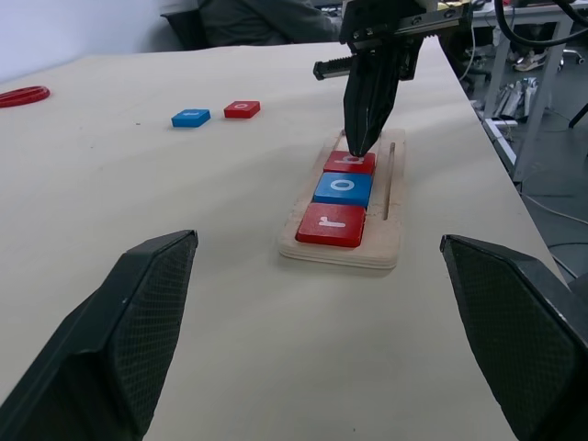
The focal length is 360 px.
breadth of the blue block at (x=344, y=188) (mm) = 29
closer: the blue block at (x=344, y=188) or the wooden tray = wooden tray
